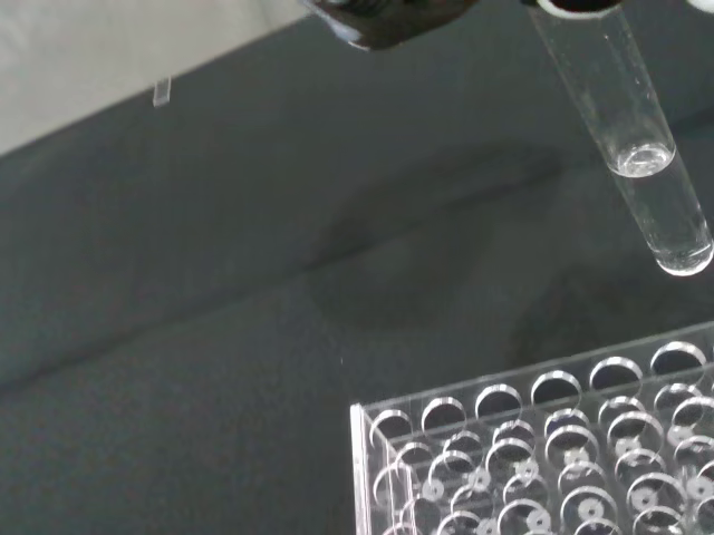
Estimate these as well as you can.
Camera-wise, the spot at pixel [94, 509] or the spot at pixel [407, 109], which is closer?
spot at pixel [94, 509]

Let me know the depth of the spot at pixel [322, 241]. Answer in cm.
49.6

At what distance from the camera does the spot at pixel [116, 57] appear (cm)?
73.9

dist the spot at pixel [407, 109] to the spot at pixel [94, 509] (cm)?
36.9

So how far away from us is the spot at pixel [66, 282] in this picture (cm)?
57.8

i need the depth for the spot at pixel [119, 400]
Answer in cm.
47.2

